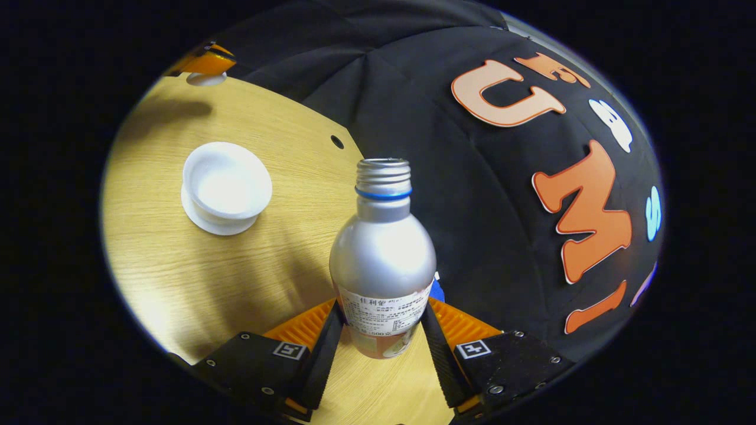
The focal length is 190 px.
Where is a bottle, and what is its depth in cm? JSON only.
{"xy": [381, 266], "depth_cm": 8.2}
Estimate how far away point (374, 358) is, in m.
0.13
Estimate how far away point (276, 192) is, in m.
0.28
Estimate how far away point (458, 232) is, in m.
0.48
